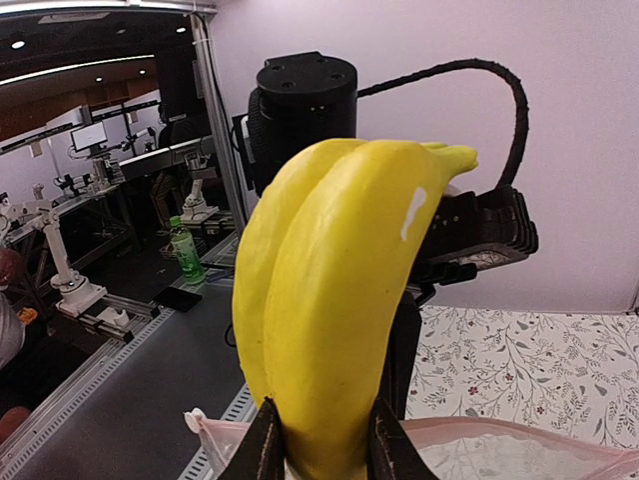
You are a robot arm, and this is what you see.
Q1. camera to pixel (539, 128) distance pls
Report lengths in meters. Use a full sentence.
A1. The distance between the lens and pixel (539, 128) is 0.535 m.

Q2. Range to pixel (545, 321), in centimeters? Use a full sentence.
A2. The camera sees pixel (545, 321) at a depth of 60.7 cm.

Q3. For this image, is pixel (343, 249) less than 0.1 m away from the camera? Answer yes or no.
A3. Yes

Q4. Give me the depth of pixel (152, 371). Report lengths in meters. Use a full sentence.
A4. Pixel (152, 371) has a depth from the camera of 0.653 m.

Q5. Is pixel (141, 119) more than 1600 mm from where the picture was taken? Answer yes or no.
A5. Yes

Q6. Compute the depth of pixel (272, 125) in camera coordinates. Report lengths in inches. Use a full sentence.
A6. Seen from the camera, pixel (272, 125) lies at a depth of 6.8 in.

